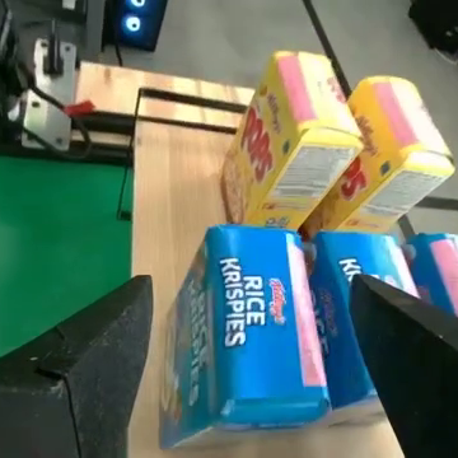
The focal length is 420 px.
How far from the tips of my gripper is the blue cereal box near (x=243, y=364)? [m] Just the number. 0.04
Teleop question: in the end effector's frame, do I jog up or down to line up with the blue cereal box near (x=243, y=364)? down
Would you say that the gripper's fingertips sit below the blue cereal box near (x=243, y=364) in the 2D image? no
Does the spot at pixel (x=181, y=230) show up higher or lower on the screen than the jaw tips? higher
